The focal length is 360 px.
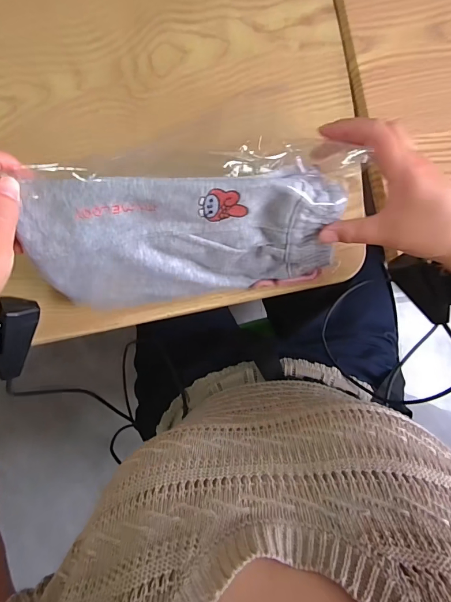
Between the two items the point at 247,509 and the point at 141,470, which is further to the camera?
the point at 141,470

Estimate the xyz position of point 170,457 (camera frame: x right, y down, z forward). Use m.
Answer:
(-0.038, 0.108, 0.249)

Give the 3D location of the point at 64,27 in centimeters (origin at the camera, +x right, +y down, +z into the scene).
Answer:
(-18.1, -30.7, 41.3)

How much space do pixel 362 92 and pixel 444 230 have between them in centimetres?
22.3

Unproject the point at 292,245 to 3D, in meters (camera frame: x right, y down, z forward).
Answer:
(0.059, -0.049, 0.318)

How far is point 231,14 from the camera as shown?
412 mm

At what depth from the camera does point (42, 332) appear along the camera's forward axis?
1.280 ft

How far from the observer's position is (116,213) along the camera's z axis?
27.5 centimetres

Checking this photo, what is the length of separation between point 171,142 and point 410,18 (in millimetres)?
286

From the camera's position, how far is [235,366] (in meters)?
0.516

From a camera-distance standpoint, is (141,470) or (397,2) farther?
(397,2)

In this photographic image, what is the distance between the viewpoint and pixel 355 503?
0.202 meters

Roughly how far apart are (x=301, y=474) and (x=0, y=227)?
258mm

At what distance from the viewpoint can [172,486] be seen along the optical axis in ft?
0.757

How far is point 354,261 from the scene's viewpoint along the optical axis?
394 millimetres

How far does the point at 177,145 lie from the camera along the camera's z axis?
15.87 inches

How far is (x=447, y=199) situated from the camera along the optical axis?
0.837 ft

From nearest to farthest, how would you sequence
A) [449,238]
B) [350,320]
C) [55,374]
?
[449,238]
[350,320]
[55,374]

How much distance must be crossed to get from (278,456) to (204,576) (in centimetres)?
8.1

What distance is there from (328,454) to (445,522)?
0.067 metres

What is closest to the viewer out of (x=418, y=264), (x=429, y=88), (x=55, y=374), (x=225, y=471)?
(x=225, y=471)

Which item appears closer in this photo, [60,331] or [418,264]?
[418,264]

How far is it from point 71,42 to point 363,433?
19.46 inches
